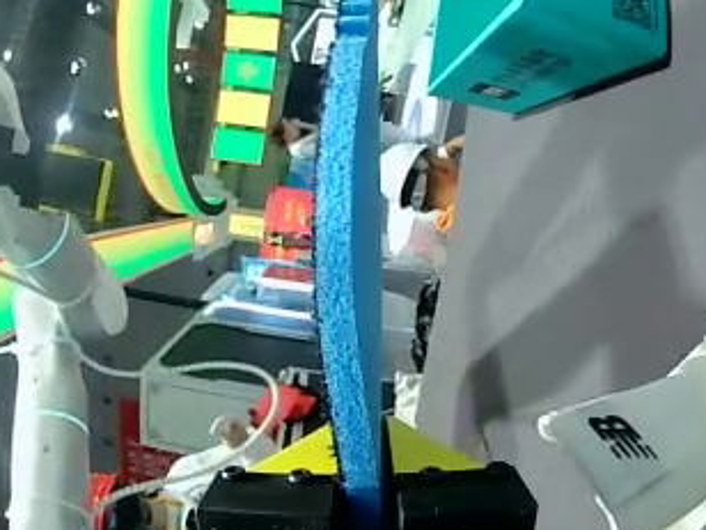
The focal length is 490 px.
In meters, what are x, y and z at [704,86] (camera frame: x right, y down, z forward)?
(0.259, -0.129, 0.271)

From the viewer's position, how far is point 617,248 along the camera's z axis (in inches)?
15.15

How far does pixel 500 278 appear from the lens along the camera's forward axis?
2.176 ft

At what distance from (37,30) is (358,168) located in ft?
23.366

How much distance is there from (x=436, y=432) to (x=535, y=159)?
513 mm

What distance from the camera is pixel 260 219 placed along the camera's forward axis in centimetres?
759.4

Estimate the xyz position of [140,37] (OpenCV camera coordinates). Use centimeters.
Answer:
(-324.1, -341.3, 630.5)

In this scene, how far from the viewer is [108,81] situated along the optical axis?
668.1 centimetres

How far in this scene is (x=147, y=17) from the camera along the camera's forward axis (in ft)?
20.193

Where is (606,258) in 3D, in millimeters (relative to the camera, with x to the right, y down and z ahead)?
(231, -5, 401)

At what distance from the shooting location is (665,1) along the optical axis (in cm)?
30.4

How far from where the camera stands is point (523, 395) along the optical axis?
1.739 ft

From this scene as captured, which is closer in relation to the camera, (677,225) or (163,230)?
(677,225)

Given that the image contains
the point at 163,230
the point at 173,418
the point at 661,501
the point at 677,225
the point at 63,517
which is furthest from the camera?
the point at 163,230

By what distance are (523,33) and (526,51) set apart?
0.044 meters

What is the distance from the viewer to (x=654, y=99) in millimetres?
338

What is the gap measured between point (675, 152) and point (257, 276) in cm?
723.2

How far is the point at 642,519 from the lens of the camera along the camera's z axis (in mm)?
111

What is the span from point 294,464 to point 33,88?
7116mm

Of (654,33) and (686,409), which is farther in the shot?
(654,33)

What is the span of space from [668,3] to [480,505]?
0.432 m

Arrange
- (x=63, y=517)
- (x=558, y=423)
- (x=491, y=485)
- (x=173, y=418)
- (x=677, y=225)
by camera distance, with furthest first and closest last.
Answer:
1. (x=173, y=418)
2. (x=63, y=517)
3. (x=677, y=225)
4. (x=558, y=423)
5. (x=491, y=485)

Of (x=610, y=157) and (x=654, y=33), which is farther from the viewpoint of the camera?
(x=610, y=157)
